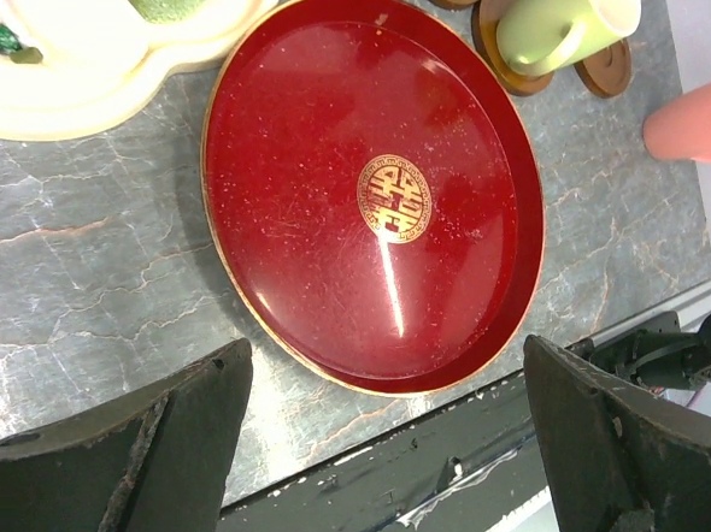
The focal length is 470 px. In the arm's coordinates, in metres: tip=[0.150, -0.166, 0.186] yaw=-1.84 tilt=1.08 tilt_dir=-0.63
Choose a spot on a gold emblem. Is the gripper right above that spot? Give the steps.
Gold emblem: at (394, 195)
Spot straight below the gripper: (231, 347)
Offset right in the picture: about 0.121 m
Offset up in the picture: about 0.117 m
Picture right, in the arm's axes = (cos(yaw), sin(yaw)) = (cos(-1.84), sin(-1.84)) = (-0.266, -0.964)
Picture up, in the arm's axes = (-sin(yaw), cos(yaw)) = (0.964, -0.266)
Move = offset right * picture right + offset up * picture up = 0.121 * (-0.266, -0.964) + 0.117 * (0.964, -0.266) = (0.081, -0.148) m
New position = tip + move = (0.150, -0.166) + (0.081, -0.148) = (0.231, -0.314) m
Distance to move = sqrt(0.081^2 + (-0.148)^2) = 0.169 m
Lined up (within 0.02 m)? 0.169 >= 0.02, so no
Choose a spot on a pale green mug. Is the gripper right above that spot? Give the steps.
Pale green mug: at (542, 35)
Spot straight below the gripper: (231, 347)
Offset right in the picture: about 0.233 m
Offset up in the picture: about 0.264 m
Picture right, in the arm's axes = (cos(yaw), sin(yaw)) = (cos(-1.84), sin(-1.84)) = (-0.266, -0.964)
Picture up, in the arm's axes = (-sin(yaw), cos(yaw)) = (0.964, -0.266)
Move = offset right * picture right + offset up * picture up = 0.233 * (-0.266, -0.964) + 0.264 * (0.964, -0.266) = (0.193, -0.295) m
New position = tip + move = (0.150, -0.166) + (0.193, -0.295) = (0.343, -0.461) m
Distance to move = sqrt(0.193^2 + (-0.295)^2) = 0.353 m
Lined up (within 0.02 m)? 0.353 >= 0.02, so no
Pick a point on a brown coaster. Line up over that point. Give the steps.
Brown coaster: at (486, 30)
Spot straight below the gripper: (231, 347)
Offset right in the picture: about 0.218 m
Offset up in the picture: about 0.292 m
Picture right, in the arm's axes = (cos(yaw), sin(yaw)) = (cos(-1.84), sin(-1.84)) = (-0.266, -0.964)
Picture up, in the arm's axes = (-sin(yaw), cos(yaw)) = (0.964, -0.266)
Move = offset right * picture right + offset up * picture up = 0.218 * (-0.266, -0.964) + 0.292 * (0.964, -0.266) = (0.223, -0.288) m
New position = tip + move = (0.150, -0.166) + (0.223, -0.288) = (0.373, -0.454) m
Distance to move = sqrt(0.223^2 + (-0.288)^2) = 0.364 m
Already lined up (within 0.02 m)? 0.364 >= 0.02, so no
